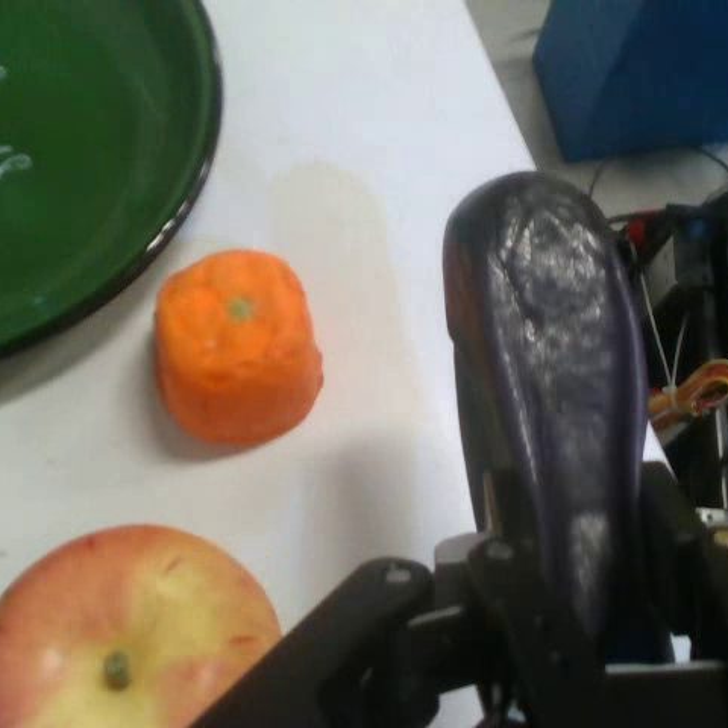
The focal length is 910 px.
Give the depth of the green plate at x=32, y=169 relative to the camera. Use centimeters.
35.2 cm
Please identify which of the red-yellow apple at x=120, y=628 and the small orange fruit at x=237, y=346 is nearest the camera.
the red-yellow apple
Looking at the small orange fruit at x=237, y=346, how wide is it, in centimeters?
5.2 cm
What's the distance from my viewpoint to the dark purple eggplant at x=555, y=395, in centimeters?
17.4 cm
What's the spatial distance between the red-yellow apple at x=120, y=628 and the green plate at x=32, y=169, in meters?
0.198 m
